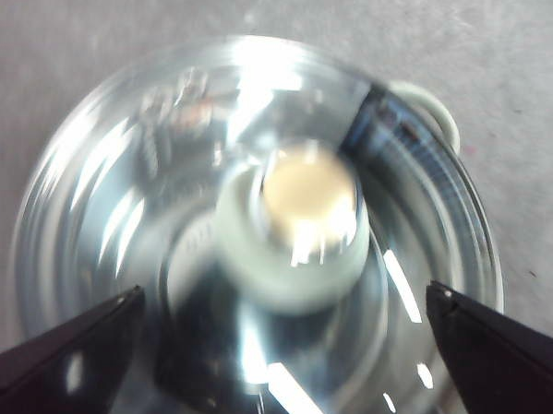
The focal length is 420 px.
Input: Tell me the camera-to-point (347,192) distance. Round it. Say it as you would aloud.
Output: Seventeen centimetres
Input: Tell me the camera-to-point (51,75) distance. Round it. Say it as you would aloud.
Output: Thirty-nine centimetres
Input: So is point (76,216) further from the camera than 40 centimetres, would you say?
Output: Nope
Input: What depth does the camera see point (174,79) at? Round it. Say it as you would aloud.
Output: Twenty-four centimetres
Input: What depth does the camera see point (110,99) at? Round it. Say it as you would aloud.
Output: Twenty-three centimetres
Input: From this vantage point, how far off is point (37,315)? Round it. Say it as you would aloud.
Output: Nineteen centimetres
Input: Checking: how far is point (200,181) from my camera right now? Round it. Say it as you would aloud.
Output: Twenty-eight centimetres
